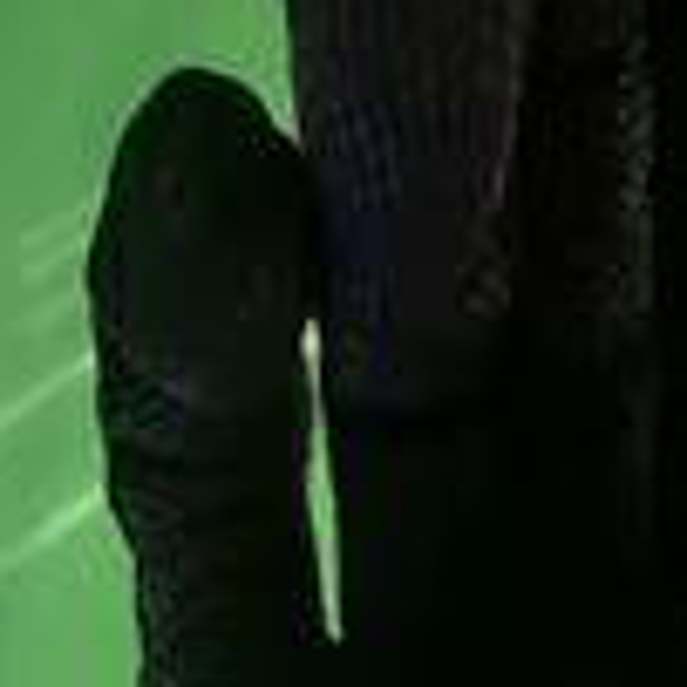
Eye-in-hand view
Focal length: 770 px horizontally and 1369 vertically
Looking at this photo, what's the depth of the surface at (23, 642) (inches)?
49.4 in.

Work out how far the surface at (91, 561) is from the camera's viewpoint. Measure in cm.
126.2 cm.

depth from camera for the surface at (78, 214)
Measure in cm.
119.4 cm.

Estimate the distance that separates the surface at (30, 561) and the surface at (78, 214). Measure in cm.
28.8 cm.

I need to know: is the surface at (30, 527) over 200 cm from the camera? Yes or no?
No.

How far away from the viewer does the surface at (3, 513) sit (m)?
1.222 m.

